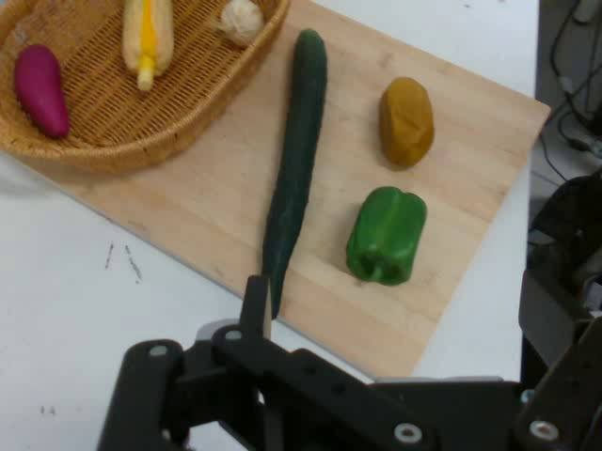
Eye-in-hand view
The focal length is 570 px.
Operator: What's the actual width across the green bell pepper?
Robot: 5.8 cm.
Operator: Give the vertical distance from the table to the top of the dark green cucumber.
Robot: 4.7 cm.
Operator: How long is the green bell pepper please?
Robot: 8.9 cm.
